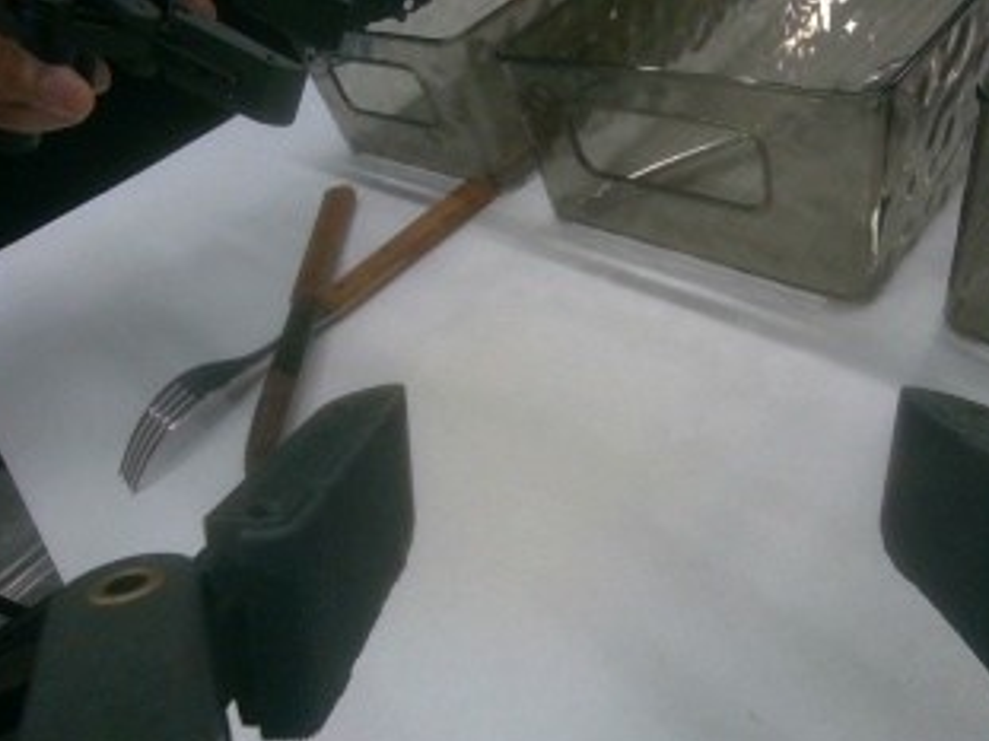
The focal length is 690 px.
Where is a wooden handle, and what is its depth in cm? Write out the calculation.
Pixel: (469, 195)
Endpoints: (325, 309), (492, 181)
Apparent size = √((492 - 325)² + (309 - 181)²) = 210 px
Physical size ≈ 10.1 cm
Depth = focal length × physical size / apparent size = 690 × 10.1 / 210 = 33.2 cm
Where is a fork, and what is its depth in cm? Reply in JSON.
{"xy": [205, 380], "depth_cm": 27.6}
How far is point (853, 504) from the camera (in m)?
0.19
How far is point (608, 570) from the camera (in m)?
0.19
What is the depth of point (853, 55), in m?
0.34
